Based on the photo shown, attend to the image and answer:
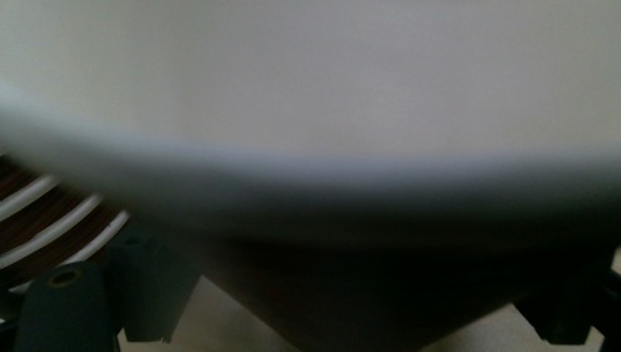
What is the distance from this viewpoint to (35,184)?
8.2cm

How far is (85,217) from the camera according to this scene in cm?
9.0

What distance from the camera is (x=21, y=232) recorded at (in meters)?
0.09

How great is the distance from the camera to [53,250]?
0.09m

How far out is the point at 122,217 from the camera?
0.10 m

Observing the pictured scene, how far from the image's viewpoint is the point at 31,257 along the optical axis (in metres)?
0.09

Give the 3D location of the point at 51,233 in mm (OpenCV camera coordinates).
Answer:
(-74, 16, 91)

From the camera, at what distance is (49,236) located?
0.296 feet

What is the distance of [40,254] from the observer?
91 millimetres

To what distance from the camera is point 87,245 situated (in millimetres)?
102

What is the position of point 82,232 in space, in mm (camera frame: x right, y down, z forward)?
(-67, 17, 94)
